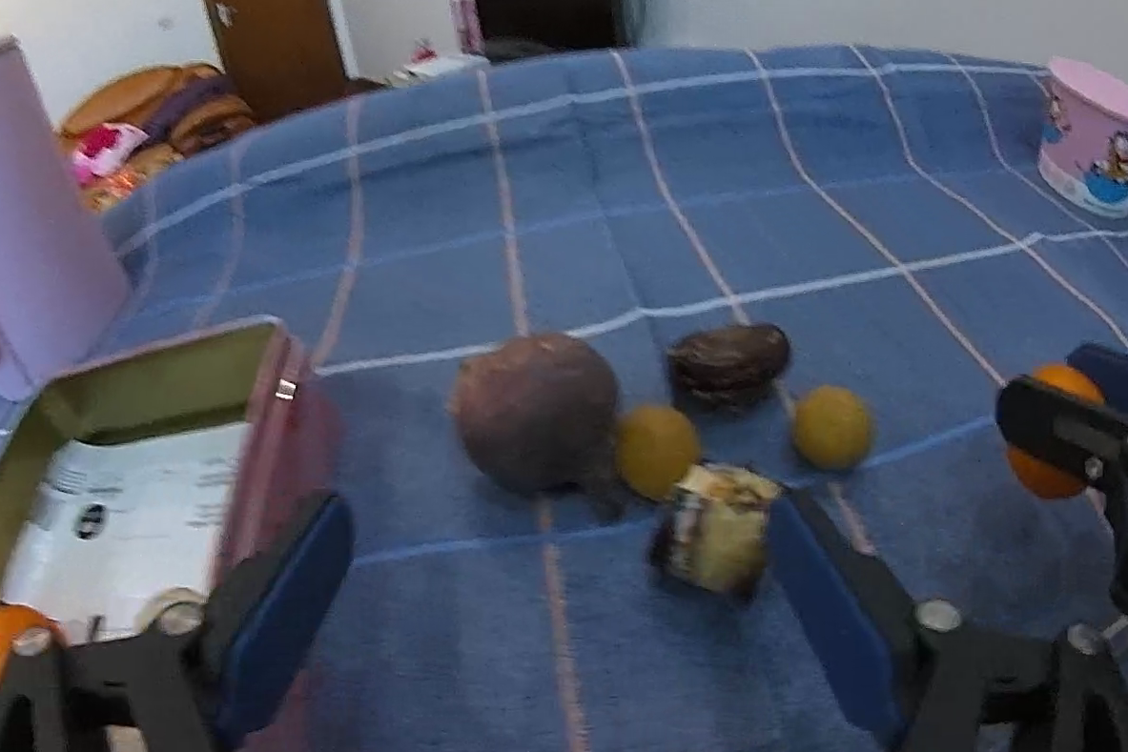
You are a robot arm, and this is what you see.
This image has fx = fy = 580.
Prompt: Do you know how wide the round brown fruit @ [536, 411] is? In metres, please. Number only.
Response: 0.047

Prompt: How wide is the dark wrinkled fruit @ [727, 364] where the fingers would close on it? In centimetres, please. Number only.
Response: 2.8

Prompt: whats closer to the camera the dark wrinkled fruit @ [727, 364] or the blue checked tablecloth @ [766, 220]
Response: dark wrinkled fruit

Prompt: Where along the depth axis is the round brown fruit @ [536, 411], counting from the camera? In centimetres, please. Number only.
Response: 15.4

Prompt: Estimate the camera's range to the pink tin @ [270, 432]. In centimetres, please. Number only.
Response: 15.5

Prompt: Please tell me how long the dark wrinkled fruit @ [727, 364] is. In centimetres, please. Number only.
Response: 4.2

